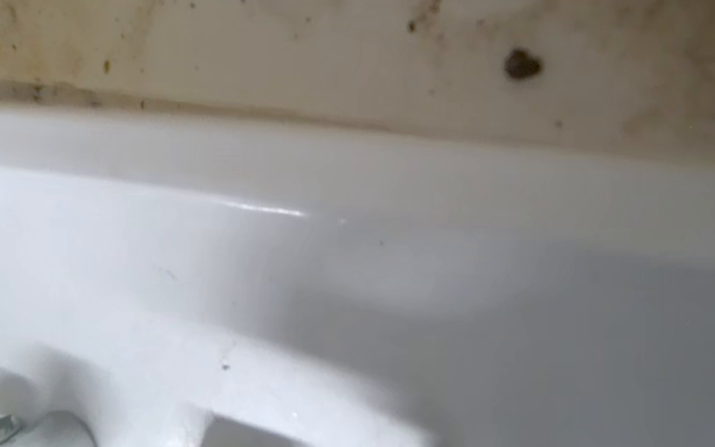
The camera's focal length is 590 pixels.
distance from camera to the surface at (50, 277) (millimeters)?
127
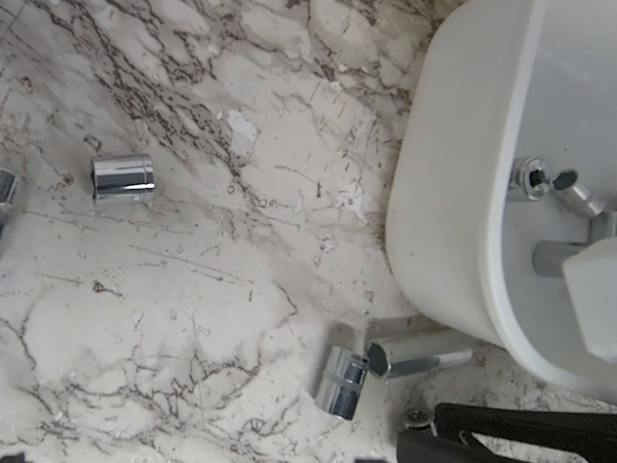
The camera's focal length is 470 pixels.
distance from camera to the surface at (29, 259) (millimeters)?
149
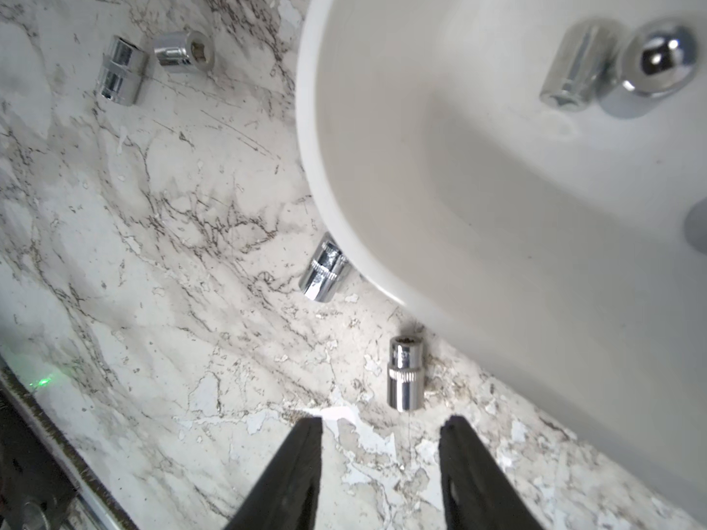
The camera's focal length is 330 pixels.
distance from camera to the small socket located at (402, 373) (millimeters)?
132
